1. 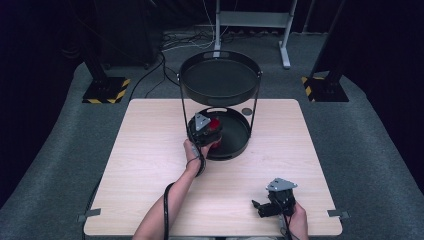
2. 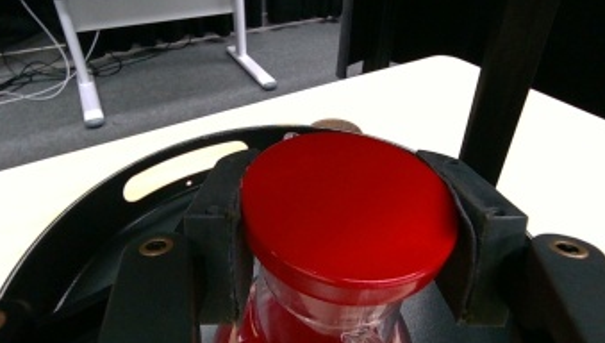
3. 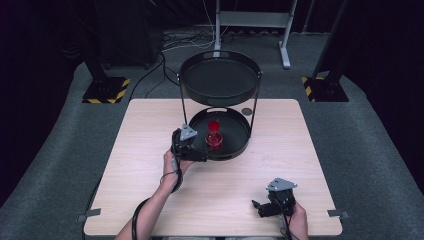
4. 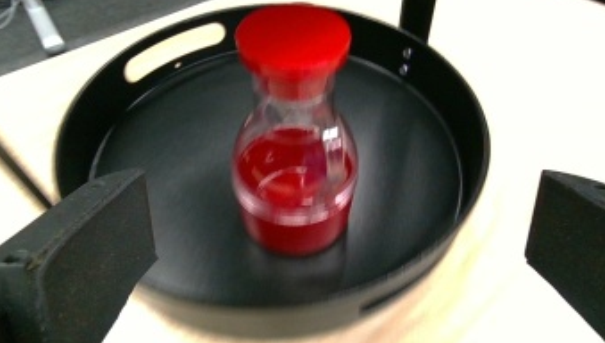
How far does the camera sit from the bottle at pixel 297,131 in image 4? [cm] Roughly 16 cm.
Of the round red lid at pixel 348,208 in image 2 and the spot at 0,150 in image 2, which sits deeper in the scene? The spot at 0,150 in image 2.
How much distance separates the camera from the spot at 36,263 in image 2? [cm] Roughly 18 cm.
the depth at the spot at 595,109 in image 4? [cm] Roughly 29 cm.
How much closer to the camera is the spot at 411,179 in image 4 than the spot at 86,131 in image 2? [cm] 123 cm.
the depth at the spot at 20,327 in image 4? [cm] Roughly 6 cm.
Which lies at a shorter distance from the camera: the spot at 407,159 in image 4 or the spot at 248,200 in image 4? The spot at 248,200 in image 4.
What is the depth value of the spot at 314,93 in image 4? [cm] Roughly 15 cm.
